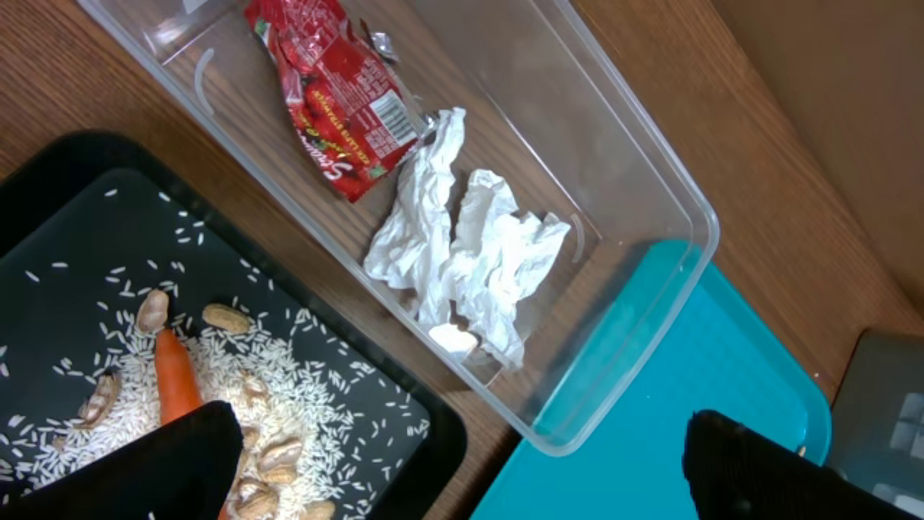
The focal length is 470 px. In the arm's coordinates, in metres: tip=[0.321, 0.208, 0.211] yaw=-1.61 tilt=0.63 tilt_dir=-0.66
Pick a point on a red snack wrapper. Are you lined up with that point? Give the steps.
Red snack wrapper: at (357, 124)
Going straight down, the gripper lands at: (325, 328)
Gap right in the image: about 0.012 m
Gap up in the image: about 0.123 m
Image right, in the arm's axes = (cos(yaw), sin(yaw)) = (cos(-1.61), sin(-1.61)) = (-0.039, -0.999)
Image up, in the arm's axes = (-sin(yaw), cos(yaw)) = (0.999, -0.039)
Move = gap right * image right + gap up * image up = 0.012 * (-0.039, -0.999) + 0.123 * (0.999, -0.039) = (0.122, -0.017) m
Goal = tip + move = (0.321, 0.208) + (0.122, -0.017) = (0.443, 0.191) m
Distance to move = sqrt(0.122^2 + (-0.017)^2) = 0.123 m
Lined up (within 0.02 m)? 0.123 >= 0.02, so no
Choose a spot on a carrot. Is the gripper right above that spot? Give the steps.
Carrot: at (178, 390)
Going straight down, the gripper lands at: (325, 328)
Gap right in the image: about -0.077 m
Gap up in the image: about -0.029 m
Image right, in the arm's axes = (cos(yaw), sin(yaw)) = (cos(-1.61), sin(-1.61)) = (-0.039, -0.999)
Image up, in the arm's axes = (-sin(yaw), cos(yaw)) = (0.999, -0.039)
Move = gap right * image right + gap up * image up = -0.077 * (-0.039, -0.999) + (-0.029) * (0.999, -0.039) = (-0.026, 0.078) m
Goal = tip + move = (0.321, 0.208) + (-0.026, 0.078) = (0.295, 0.286) m
Distance to move = sqrt((-0.026)^2 + 0.078^2) = 0.082 m
Lined up (within 0.02 m)? 0.082 >= 0.02, so no
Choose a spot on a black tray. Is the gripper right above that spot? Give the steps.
Black tray: at (91, 163)
Going straight down, the gripper lands at: (325, 328)
Gap right in the image: about -0.124 m
Gap up in the image: about 0.090 m
Image right, in the arm's axes = (cos(yaw), sin(yaw)) = (cos(-1.61), sin(-1.61)) = (-0.039, -0.999)
Image up, in the arm's axes = (-sin(yaw), cos(yaw)) = (0.999, -0.039)
Move = gap right * image right + gap up * image up = -0.124 * (-0.039, -0.999) + 0.090 * (0.999, -0.039) = (0.095, 0.120) m
Goal = tip + move = (0.321, 0.208) + (0.095, 0.120) = (0.416, 0.328) m
Distance to move = sqrt(0.095^2 + 0.120^2) = 0.153 m
Lined up (within 0.02 m)? 0.153 >= 0.02, so no
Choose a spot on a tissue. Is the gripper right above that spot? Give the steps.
Tissue: at (409, 252)
Going straight down, the gripper lands at: (325, 328)
Gap right in the image: about 0.047 m
Gap up in the image: about 0.048 m
Image right, in the arm's axes = (cos(yaw), sin(yaw)) = (cos(-1.61), sin(-1.61)) = (-0.039, -0.999)
Image up, in the arm's axes = (-sin(yaw), cos(yaw)) = (0.999, -0.039)
Move = gap right * image right + gap up * image up = 0.047 * (-0.039, -0.999) + 0.048 * (0.999, -0.039) = (0.046, -0.049) m
Goal = tip + move = (0.321, 0.208) + (0.046, -0.049) = (0.367, 0.159) m
Distance to move = sqrt(0.046^2 + (-0.049)^2) = 0.067 m
Lined up (within 0.02 m)? 0.067 >= 0.02, so no
